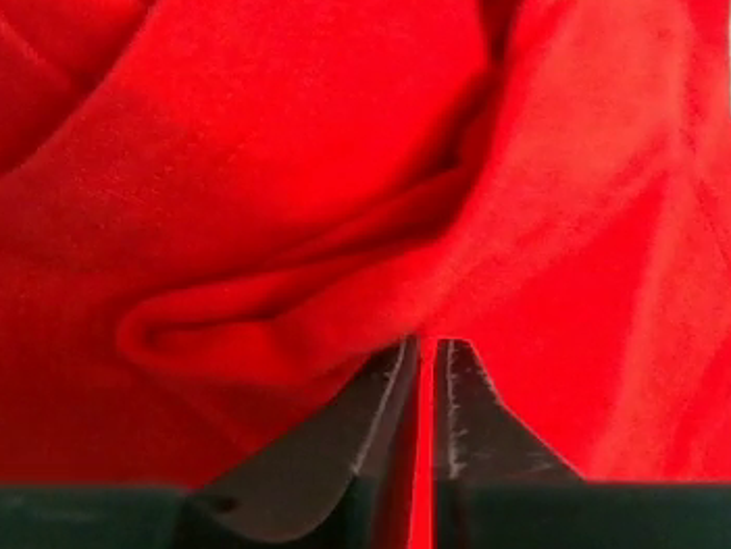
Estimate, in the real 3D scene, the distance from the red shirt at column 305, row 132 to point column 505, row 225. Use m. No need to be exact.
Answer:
Roughly 0.05 m.
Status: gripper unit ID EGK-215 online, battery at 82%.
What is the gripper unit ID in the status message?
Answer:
The gripper unit ID is EGK-215.
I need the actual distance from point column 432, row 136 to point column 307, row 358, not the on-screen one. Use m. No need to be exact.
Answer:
It comes to 0.05 m.
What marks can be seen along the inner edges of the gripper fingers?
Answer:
Pale, scuffed lines
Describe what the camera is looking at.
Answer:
Bright red fabric fills almost the whole view, bunched into soft folds. Two dark gripper fingers reach in from the bottom edge, with a narrow strip of red showing between them.
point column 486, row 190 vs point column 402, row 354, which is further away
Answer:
I think point column 486, row 190.
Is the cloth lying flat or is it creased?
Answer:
The cloth is creased, with loose folds running across it.
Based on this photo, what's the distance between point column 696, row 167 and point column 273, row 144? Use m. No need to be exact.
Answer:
I get 0.12 m.
